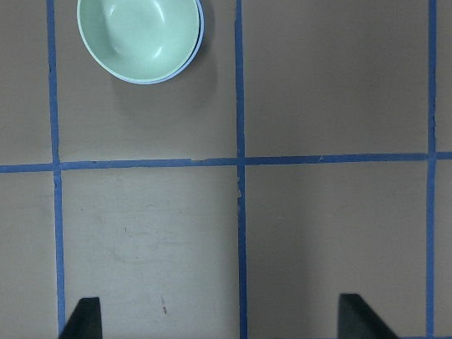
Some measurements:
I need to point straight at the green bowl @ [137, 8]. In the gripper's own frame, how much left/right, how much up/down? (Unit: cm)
7.7 cm to the left / 21.5 cm up
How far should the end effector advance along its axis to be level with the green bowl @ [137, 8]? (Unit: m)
Approximately 0.351 m
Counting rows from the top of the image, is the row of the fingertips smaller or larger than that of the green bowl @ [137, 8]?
Larger
